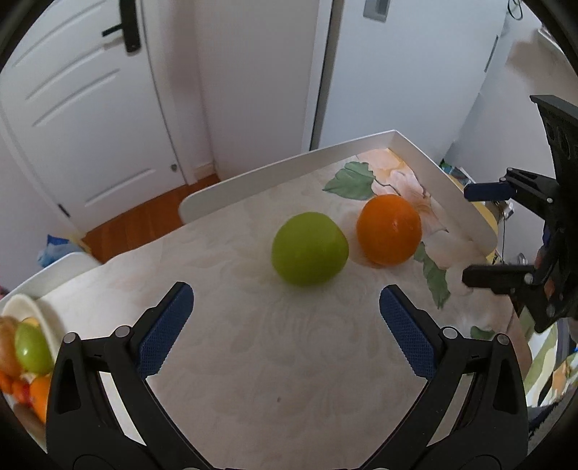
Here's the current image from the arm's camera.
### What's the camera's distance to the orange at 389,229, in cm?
approximately 15.4 centimeters

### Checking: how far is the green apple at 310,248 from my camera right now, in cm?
approximately 14.1 centimeters

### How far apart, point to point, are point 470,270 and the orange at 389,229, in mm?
approximately 70 millimeters

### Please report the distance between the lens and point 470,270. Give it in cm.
approximately 9.8 centimeters

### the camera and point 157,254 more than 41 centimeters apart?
no

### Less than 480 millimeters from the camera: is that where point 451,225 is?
yes

